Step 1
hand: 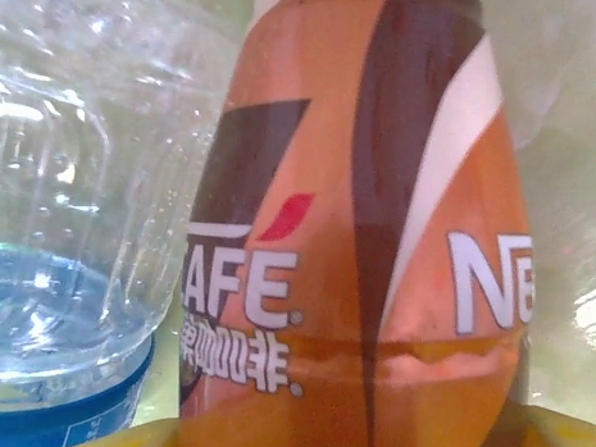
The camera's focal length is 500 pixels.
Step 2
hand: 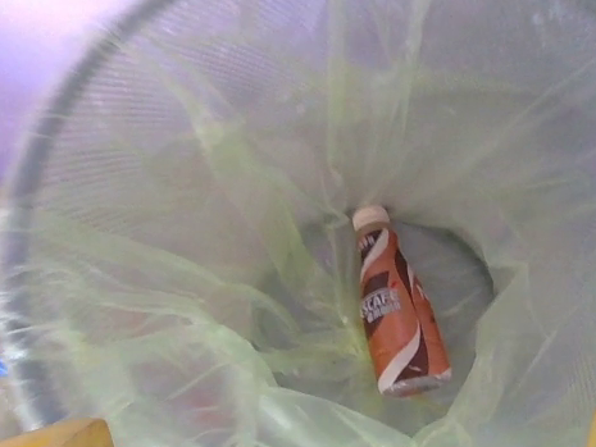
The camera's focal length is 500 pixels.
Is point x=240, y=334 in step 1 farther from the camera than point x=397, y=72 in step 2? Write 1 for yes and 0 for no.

0

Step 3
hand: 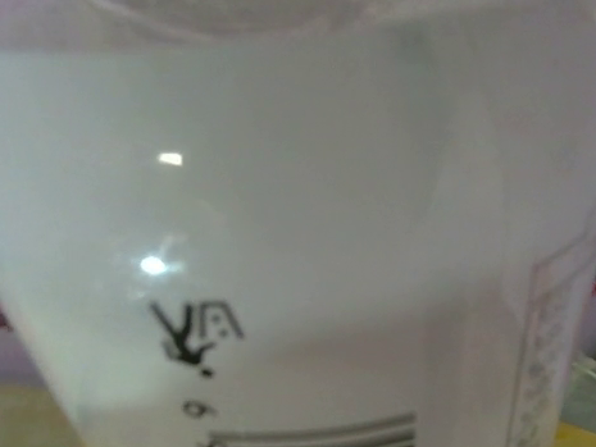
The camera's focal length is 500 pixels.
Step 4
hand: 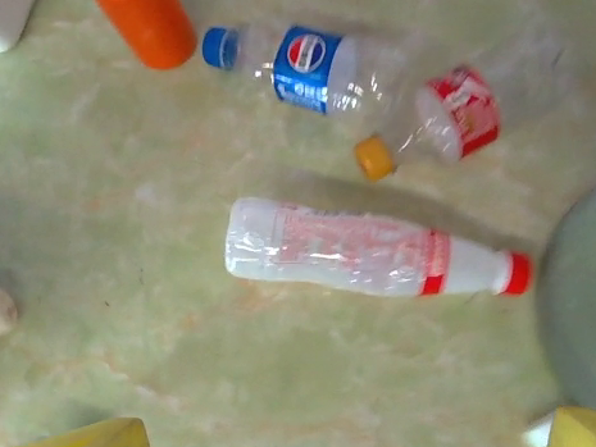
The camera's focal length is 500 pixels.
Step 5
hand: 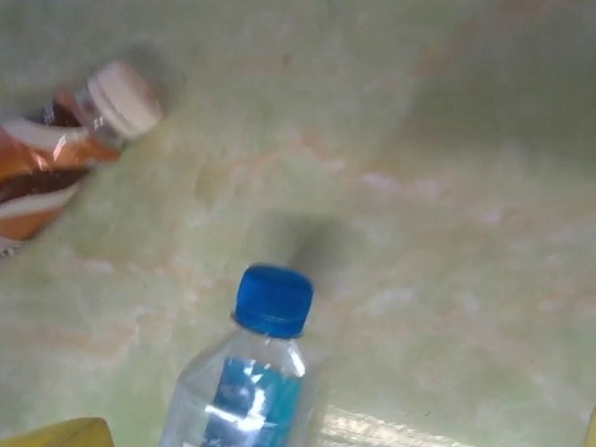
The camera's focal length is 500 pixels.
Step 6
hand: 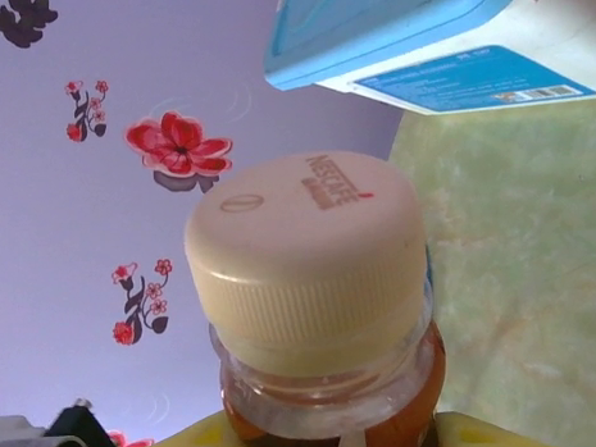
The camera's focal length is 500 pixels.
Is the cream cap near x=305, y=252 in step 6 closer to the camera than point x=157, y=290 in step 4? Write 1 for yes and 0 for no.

1

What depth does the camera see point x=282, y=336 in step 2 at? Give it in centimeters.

44.8

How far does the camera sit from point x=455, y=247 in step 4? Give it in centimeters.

32.1

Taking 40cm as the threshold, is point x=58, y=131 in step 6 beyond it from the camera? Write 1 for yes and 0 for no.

1

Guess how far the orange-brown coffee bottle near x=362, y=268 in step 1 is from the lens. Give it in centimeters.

5.9

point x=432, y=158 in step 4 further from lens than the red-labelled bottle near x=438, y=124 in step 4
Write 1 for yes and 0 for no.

1

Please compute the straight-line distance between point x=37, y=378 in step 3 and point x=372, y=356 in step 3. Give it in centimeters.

60.2

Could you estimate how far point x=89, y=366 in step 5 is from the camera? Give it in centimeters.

27.1

